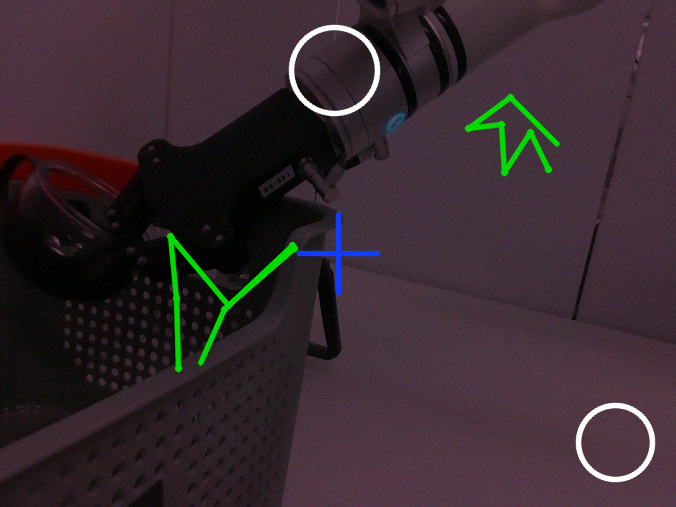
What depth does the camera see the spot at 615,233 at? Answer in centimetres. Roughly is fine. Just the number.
83
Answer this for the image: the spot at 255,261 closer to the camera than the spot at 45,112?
Yep
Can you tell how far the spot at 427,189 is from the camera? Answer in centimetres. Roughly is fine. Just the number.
91
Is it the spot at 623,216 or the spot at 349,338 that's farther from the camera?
spot at 623,216
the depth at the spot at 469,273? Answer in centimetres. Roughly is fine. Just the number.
91
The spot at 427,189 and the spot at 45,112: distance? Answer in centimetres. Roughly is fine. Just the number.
54
